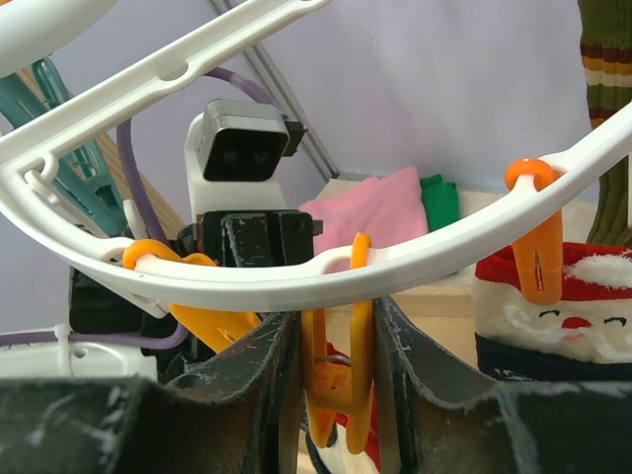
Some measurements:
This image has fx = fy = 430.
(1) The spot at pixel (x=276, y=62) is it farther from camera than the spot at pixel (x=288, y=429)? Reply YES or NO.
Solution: YES
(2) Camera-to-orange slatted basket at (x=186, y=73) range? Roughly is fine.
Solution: This photo doesn't show any orange slatted basket.
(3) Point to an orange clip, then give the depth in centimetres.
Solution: (x=354, y=365), 12 centimetres
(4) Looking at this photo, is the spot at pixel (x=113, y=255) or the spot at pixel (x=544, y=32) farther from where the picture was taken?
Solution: the spot at pixel (x=544, y=32)
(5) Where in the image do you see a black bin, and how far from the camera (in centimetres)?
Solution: This image doesn't seem to have a black bin in it.
